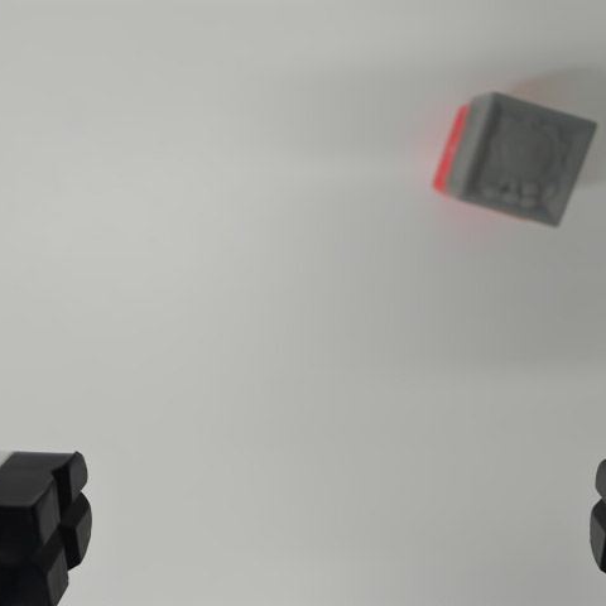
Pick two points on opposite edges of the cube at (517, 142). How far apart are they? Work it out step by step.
True span ≈ 5.4 cm
Opposite edges: (498, 210), (530, 102)
Span in the image = √((530 − 498)² + (210 − 102)²) = 113 px
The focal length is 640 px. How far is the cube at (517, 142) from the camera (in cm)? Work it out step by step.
Depth = focal length × true span / span in the image = 640 × 5.4 / 113 = 30.6 cm
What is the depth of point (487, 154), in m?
0.322
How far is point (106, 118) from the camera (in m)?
0.417
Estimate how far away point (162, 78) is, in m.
0.411
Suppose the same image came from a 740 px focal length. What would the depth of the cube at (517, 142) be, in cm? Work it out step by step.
Depth = focal length × true span / span in the image = 740 × 5.4 / 113 = 35.4 cm
